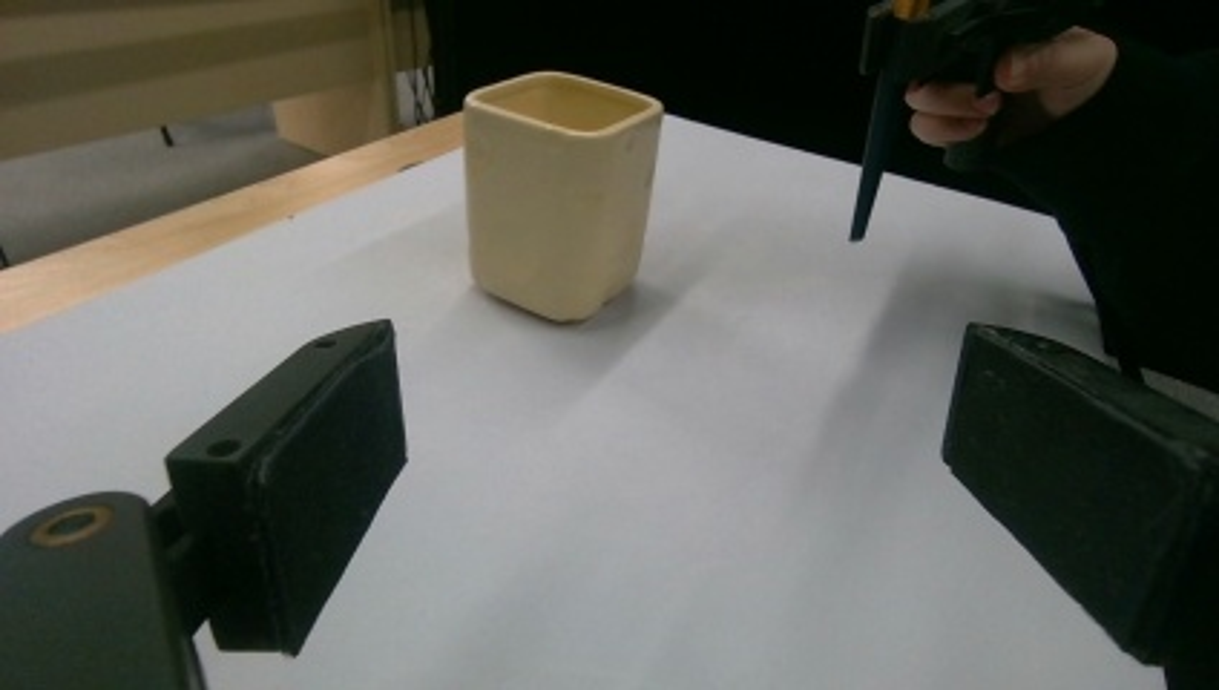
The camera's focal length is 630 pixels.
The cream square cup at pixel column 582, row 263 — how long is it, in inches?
End to end, the cream square cup at pixel column 582, row 263 spans about 5.3 in.

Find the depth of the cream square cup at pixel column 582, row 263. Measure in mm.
The camera sees the cream square cup at pixel column 582, row 263 at a depth of 322 mm.

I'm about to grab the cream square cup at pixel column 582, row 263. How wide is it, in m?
In reality, the cream square cup at pixel column 582, row 263 is 0.096 m wide.

